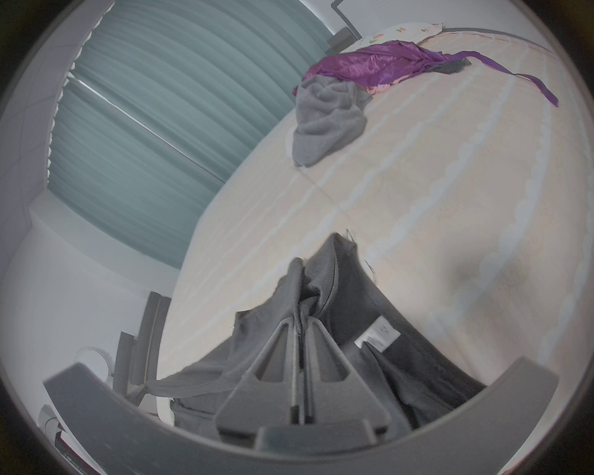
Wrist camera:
Question: Which sits closer to the camera, the spot at pixel (x=187, y=324) or the spot at pixel (x=242, y=97), in this frame?
(A) the spot at pixel (x=187, y=324)
(B) the spot at pixel (x=242, y=97)
Answer: (A)

Question: From where this photo was taken, how far away is the spot at pixel (x=395, y=308)?
(A) 228 mm
(B) 105 mm
(C) 494 mm
Answer: (B)

Question: Which of the spot at pixel (x=165, y=210) and the spot at pixel (x=233, y=185) is at the front, depth-wise?
(A) the spot at pixel (x=233, y=185)
(B) the spot at pixel (x=165, y=210)
Answer: (A)

Question: how far away is the spot at pixel (x=230, y=138) from the camera in this shot
(A) 1220 mm
(B) 647 mm
Answer: (A)

Question: Please report the distance between the lens and the spot at pixel (x=245, y=342).
(A) 169 mm
(B) 77 mm
(C) 52 mm
(D) 114 mm
Answer: (A)

